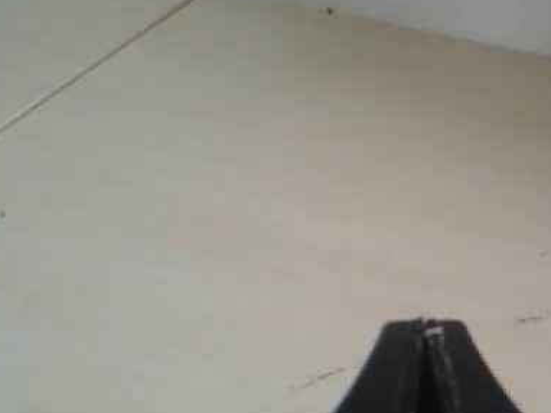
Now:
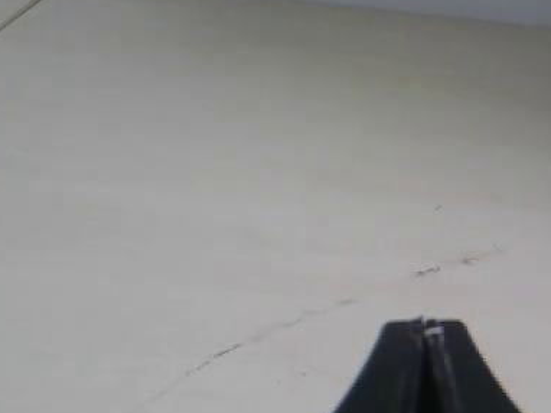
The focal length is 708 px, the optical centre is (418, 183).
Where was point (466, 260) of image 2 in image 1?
out of view
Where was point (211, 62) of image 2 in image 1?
[329, 84]
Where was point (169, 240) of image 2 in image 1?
[280, 256]
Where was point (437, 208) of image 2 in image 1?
[541, 255]
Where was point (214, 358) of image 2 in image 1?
[315, 380]
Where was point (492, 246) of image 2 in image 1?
out of view
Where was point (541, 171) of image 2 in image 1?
out of view
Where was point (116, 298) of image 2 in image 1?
[228, 307]
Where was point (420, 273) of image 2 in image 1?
[521, 320]
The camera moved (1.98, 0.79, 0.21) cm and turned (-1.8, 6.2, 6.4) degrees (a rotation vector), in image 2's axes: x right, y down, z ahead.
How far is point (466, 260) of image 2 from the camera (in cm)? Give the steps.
Same point in image 1: out of view, so can't triangulate
Depth ≈ 39.2 cm
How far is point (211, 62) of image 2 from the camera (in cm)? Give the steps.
Same point in image 1: (329, 84)
Lens distortion: small
With the camera's turn undone = (329, 84) rotated by (1.8, -6.2, -6.4) degrees = (237, 74)
Parallax in x = 237 - 211 = 26 px
Pixels from centre = 237 - 418 = -181 px
Depth = (focal length × move right - pixels from centre × move ahead) / parallax = (708 × 1.98 - (-181) × 0.21) / 26 = (1401.84 - (-38.01)) / 26 = 1439.85 / 26 = 55.4 cm
